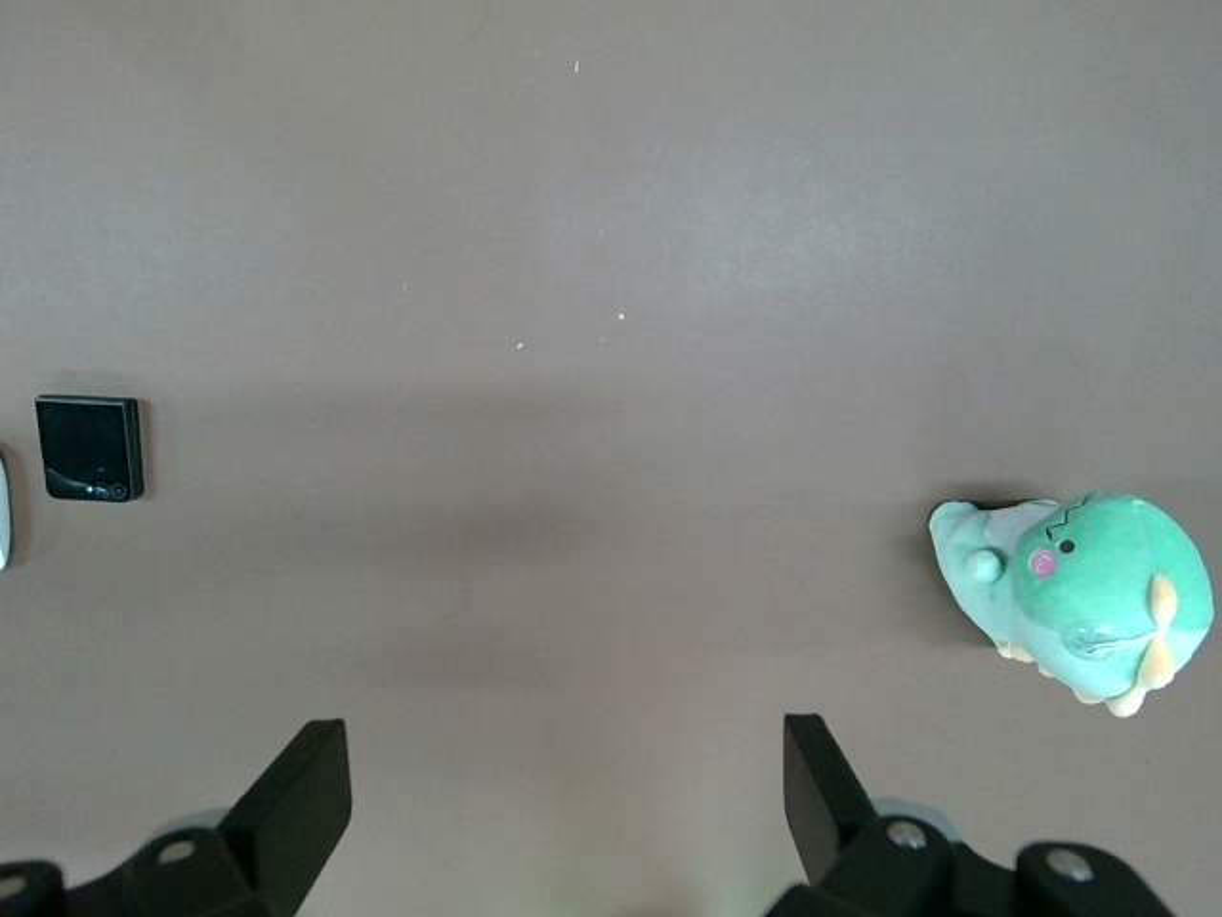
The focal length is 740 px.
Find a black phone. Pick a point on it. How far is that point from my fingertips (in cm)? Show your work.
Where the fingertips would meet: at (566, 730), depth: about 16.4 cm
Black phone: at (86, 434), depth: about 57.5 cm
Forward = object depth - fingertip depth = 57.5 - 16.4 = 41.1 cm
Right of the fingertips: about -40.4 cm
Down from the fingertips: about -8.1 cm
Total distance = sqrt(forward^2 + right^2 + down^2) = sqrt(41.1^2 + (-40.4)^2 + (-8.1)^2) = 58.2 cm
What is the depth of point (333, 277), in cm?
56.2
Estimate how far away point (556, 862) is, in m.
0.662
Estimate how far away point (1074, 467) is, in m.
0.573
